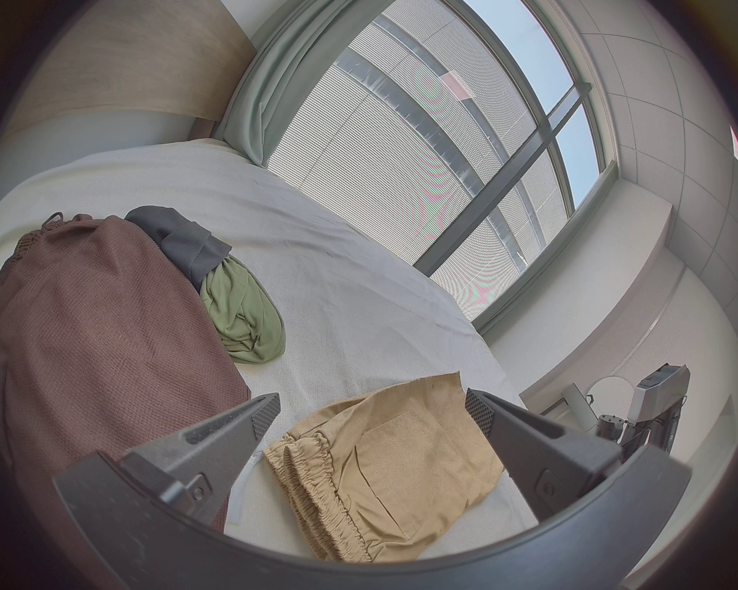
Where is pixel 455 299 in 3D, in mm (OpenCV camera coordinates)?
(811, 35, 1771)

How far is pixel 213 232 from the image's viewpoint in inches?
11.10

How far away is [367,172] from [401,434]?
1.219 metres

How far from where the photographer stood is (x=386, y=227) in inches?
52.30

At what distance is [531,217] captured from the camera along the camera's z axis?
1.391 meters

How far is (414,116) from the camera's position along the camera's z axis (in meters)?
0.894

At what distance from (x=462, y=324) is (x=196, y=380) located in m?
1.231

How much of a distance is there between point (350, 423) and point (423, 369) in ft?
1.035

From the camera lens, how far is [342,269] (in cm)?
54.6

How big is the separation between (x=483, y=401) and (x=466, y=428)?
415 millimetres

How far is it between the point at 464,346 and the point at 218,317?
0.872 meters

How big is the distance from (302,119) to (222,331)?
1108 millimetres

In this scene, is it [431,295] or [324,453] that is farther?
[431,295]

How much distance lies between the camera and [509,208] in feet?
4.299

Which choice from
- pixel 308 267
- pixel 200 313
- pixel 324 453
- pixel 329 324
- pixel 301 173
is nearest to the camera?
pixel 324 453

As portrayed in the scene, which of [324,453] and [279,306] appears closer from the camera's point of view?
[324,453]

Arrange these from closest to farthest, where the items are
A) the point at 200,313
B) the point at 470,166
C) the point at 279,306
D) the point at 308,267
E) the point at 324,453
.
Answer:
1. the point at 324,453
2. the point at 200,313
3. the point at 279,306
4. the point at 308,267
5. the point at 470,166

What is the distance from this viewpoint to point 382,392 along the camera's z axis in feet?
0.775

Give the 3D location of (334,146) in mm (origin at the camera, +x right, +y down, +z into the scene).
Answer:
(-184, -798, 907)

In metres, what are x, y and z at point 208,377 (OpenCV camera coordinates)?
(-0.143, 0.073, 0.140)

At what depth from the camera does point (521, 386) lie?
1.493 m

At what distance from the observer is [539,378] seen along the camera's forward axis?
140.3 centimetres

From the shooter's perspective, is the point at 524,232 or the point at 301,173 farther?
the point at 524,232
